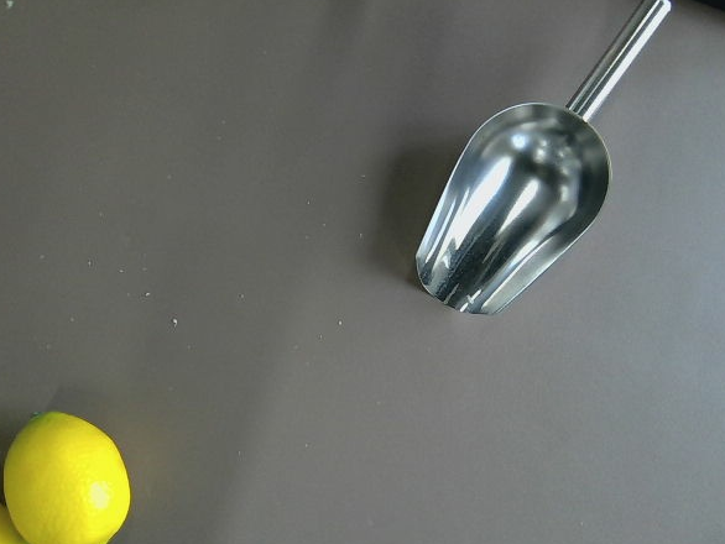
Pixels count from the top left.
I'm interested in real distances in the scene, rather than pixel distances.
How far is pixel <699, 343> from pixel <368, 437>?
10 in

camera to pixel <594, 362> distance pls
16 in

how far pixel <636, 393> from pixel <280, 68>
14 in

